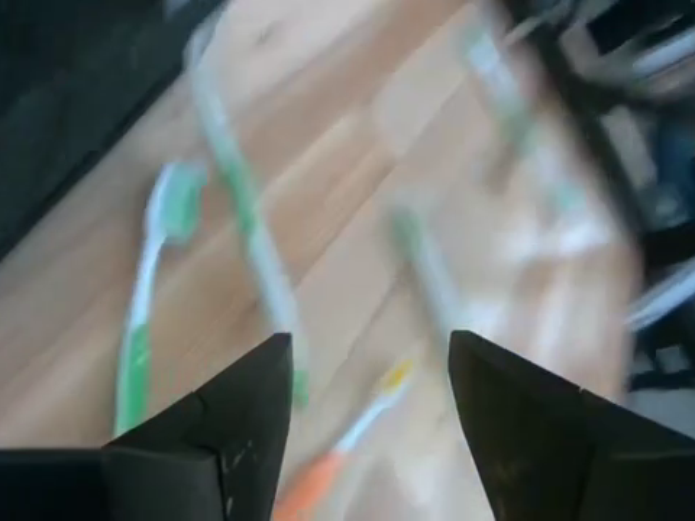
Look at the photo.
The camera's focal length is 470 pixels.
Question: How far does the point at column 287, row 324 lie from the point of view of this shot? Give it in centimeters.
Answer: Depth: 21.5 centimeters.

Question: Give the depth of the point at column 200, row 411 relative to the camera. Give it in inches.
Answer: Close to 2.6 inches.

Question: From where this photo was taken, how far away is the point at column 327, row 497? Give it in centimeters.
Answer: 20.8 centimeters, roughly.

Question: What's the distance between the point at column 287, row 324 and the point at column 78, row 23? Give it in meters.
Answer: 0.149 meters

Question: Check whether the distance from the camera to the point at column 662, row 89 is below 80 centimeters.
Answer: Yep

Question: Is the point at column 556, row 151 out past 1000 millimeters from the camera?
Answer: Nope

